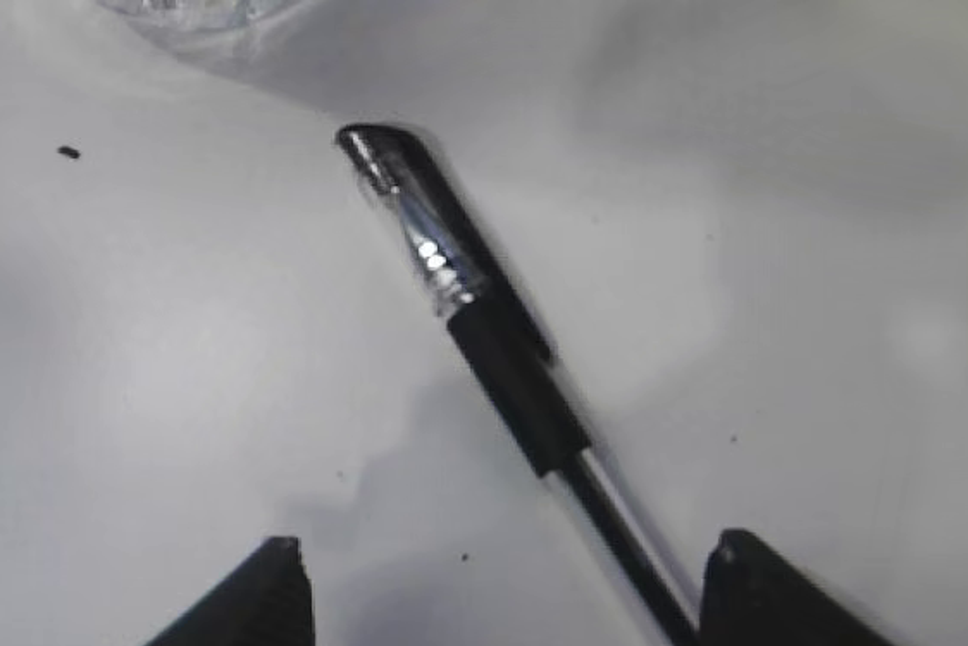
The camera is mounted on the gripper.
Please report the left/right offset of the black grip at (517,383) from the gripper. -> Just about 0.3 centimeters right.
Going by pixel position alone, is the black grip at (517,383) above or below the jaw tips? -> In the image, the black grip at (517,383) is above the jaw tips.
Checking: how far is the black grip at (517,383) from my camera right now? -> Around 13.8 centimeters.
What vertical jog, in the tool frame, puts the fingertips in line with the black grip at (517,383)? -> Offset is 1.6 centimeters up.
